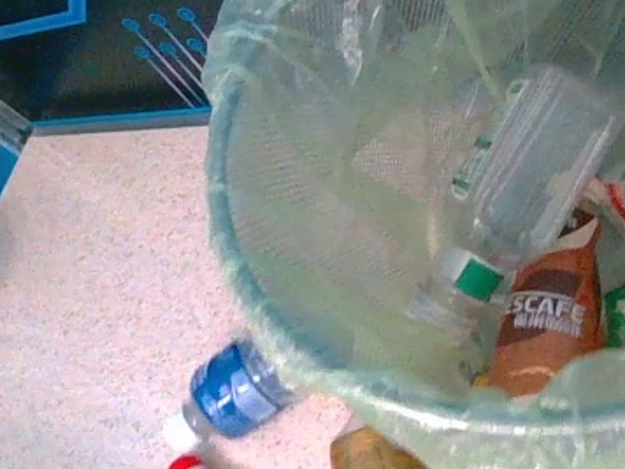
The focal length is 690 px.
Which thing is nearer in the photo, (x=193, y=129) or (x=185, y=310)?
(x=185, y=310)

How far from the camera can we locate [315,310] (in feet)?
0.833

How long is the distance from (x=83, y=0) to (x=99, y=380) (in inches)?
14.38

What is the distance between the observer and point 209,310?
627 millimetres

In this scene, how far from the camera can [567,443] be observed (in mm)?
178

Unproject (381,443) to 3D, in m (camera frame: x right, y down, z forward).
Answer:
(0.043, 0.130, 0.433)

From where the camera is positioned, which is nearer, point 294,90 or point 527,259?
point 294,90

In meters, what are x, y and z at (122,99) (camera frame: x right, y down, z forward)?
(-0.227, -0.162, 0.815)

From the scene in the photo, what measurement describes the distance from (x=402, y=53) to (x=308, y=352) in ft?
0.642

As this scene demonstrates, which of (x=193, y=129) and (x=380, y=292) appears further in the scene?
(x=193, y=129)

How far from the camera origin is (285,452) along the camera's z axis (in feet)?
1.738

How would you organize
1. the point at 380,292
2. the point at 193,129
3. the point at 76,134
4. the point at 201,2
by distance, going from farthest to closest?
1. the point at 76,134
2. the point at 193,129
3. the point at 201,2
4. the point at 380,292

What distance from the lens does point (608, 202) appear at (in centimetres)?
40.2

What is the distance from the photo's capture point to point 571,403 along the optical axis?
18.2 centimetres

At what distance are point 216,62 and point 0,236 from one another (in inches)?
24.63

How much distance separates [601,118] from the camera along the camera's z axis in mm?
367

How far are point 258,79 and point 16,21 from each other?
53.2cm

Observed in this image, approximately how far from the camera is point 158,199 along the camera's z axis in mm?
728

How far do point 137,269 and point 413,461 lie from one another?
0.371 meters

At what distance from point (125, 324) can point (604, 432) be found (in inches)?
21.95

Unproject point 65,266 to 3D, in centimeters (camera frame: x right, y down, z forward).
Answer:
(-26.9, 3.4, 75.2)

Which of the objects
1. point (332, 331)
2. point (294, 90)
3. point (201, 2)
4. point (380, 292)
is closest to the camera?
point (332, 331)

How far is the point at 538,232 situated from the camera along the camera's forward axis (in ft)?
1.249
